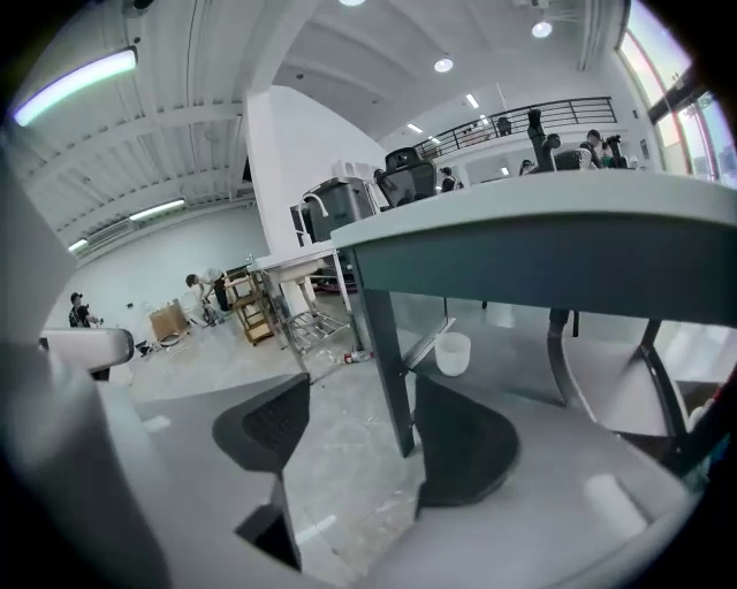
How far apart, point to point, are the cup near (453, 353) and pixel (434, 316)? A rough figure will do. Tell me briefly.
Roughly 56 cm.
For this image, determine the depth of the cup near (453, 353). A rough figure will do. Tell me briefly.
Close to 33 cm.
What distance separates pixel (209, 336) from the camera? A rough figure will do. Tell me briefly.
Pixel (209, 336) sits about 221 cm away.
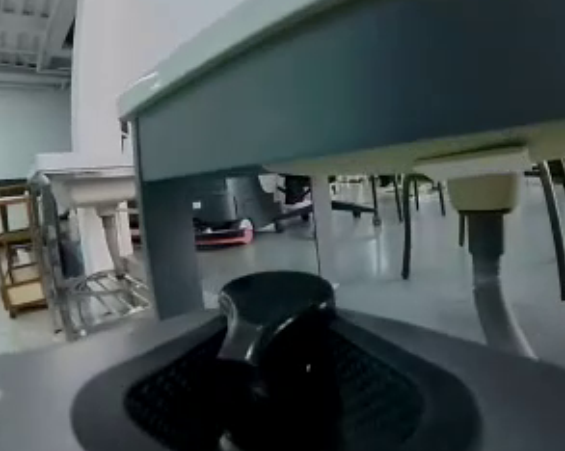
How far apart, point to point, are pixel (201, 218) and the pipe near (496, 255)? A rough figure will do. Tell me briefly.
Roughly 141 cm.
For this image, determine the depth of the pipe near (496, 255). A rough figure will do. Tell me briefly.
Close to 26 cm.
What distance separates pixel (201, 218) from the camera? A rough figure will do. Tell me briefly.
Pixel (201, 218) sits about 151 cm away.
